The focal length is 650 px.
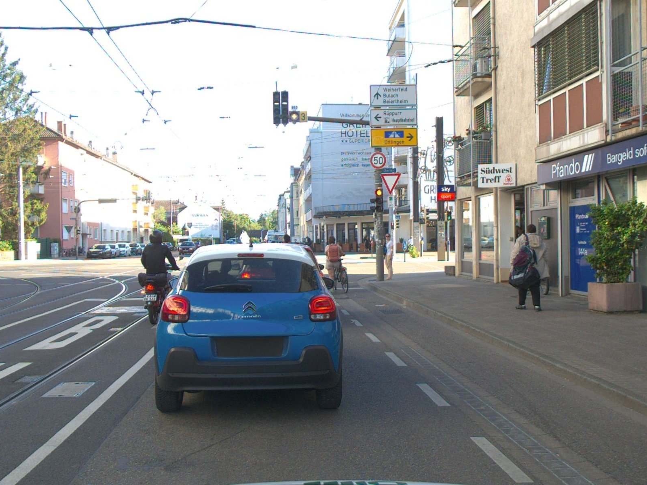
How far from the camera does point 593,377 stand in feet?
22.3

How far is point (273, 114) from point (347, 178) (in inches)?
2032

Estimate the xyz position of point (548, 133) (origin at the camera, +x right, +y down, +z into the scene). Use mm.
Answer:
(4912, -2283, 14294)

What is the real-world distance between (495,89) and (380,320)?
9110mm

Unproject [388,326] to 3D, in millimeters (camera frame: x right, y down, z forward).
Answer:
(1191, 1476, 11989)

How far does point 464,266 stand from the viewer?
2304 centimetres

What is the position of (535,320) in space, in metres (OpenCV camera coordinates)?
(3.56, 1.25, 10.98)

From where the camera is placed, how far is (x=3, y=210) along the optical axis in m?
63.6

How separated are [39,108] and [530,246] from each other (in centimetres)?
5741

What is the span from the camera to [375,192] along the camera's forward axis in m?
74.6

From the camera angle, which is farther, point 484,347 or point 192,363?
point 484,347

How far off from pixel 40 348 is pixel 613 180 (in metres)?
10.8

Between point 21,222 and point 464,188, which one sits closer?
point 464,188

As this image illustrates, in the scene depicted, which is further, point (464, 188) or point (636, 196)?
point (464, 188)

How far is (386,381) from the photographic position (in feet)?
24.0

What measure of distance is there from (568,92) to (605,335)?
19.8 ft

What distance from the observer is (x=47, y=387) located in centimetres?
689

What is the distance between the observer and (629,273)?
1155cm

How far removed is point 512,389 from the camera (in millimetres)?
6757

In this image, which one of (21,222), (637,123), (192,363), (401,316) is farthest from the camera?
(21,222)

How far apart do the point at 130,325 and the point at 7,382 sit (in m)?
4.71

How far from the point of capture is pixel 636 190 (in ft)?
39.7

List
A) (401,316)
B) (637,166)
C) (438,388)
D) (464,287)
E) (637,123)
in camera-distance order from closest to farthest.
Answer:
(438,388), (637,123), (637,166), (401,316), (464,287)
